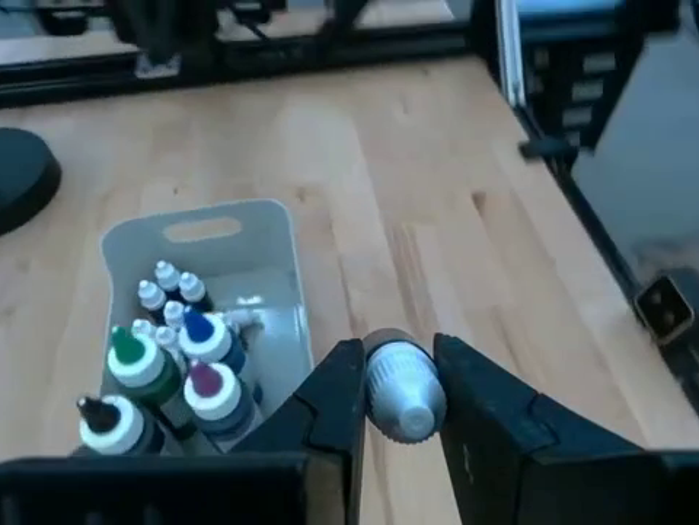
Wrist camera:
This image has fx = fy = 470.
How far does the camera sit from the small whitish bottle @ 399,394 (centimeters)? 8.5 cm.
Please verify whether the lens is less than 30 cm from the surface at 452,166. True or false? False.
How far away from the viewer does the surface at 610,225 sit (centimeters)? 44.9 cm.
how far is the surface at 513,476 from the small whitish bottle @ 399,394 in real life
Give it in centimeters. 2.6 cm.
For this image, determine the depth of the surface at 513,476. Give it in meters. 0.063 m.
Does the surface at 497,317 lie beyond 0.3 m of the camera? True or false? True.
